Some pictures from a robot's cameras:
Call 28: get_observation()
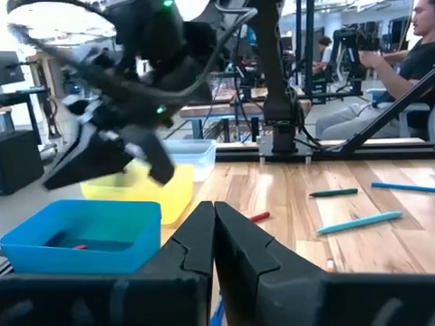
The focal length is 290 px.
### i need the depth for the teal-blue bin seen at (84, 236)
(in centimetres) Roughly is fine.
45 centimetres

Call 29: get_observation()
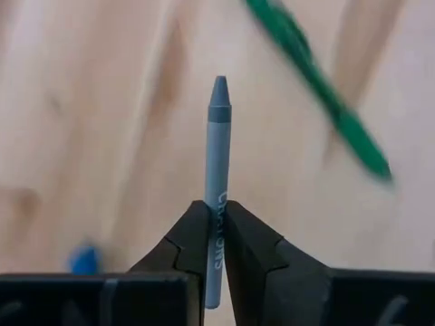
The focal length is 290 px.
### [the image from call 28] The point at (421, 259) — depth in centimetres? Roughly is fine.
38 centimetres

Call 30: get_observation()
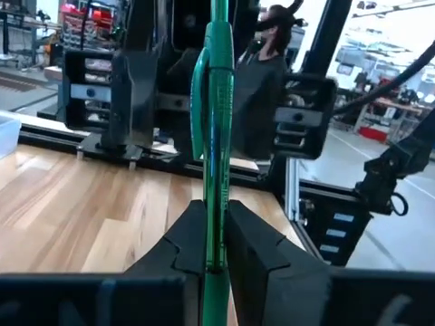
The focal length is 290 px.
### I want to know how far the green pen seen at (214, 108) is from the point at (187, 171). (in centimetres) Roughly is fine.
52 centimetres

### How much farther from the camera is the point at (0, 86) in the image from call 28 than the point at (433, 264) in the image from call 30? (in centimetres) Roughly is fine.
103 centimetres

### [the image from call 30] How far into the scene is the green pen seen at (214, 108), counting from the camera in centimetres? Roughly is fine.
10 centimetres

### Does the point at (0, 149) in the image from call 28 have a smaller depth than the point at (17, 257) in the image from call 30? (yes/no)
No

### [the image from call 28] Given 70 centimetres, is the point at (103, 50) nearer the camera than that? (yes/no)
Yes

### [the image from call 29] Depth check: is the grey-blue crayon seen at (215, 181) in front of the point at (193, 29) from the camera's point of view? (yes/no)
Yes

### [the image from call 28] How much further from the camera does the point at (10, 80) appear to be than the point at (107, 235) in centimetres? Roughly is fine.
309 centimetres

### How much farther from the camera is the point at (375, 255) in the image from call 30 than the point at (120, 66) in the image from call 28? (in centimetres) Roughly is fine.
200 centimetres

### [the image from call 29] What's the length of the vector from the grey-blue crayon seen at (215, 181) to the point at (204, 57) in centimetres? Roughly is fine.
10 centimetres

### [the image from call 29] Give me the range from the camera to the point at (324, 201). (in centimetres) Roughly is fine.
18 centimetres

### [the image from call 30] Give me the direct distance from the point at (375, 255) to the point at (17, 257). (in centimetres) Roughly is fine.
248 centimetres

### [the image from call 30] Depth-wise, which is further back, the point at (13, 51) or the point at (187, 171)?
The point at (13, 51)

